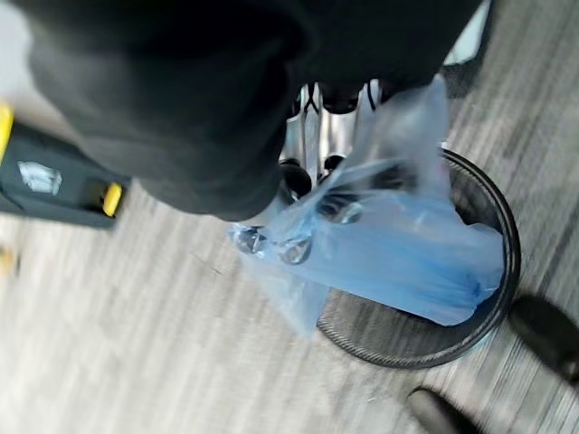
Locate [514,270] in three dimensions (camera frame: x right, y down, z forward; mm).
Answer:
(268, 46, 321)

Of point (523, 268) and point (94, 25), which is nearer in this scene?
point (94, 25)

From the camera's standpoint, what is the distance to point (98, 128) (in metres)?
0.05

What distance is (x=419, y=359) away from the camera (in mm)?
449

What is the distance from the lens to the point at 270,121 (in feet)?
0.21

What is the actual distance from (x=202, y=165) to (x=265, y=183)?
0.088 ft

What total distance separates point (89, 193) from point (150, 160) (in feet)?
4.05

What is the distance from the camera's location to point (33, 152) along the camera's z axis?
0.91 m

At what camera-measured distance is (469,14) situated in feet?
0.26

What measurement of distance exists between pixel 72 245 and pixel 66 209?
0.14 m

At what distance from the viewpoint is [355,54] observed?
0.201ft

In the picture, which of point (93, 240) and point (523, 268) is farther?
point (93, 240)

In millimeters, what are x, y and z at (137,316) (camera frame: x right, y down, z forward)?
(-431, 268, 889)

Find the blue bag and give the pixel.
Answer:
(399, 254)

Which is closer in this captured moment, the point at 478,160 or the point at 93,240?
the point at 478,160

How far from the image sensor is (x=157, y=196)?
76mm

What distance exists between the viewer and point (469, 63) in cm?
49.3

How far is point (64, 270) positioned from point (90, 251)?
173mm
